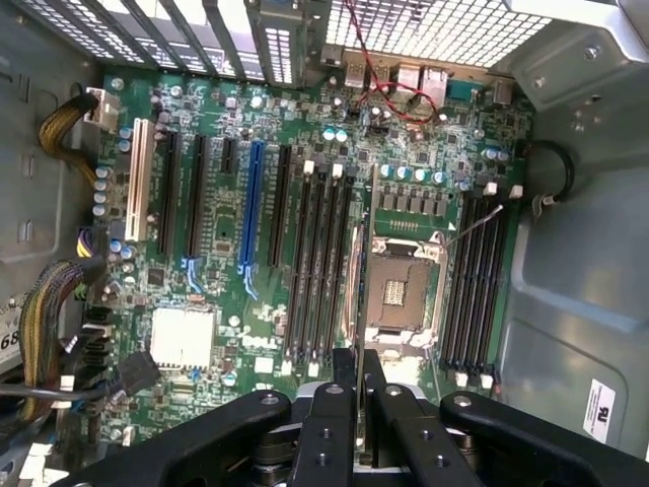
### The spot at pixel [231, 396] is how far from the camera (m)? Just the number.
0.313

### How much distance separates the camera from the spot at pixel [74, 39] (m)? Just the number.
0.243

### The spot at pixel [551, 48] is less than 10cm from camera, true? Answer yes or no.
no

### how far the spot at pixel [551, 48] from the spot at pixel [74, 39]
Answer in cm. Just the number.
27.9

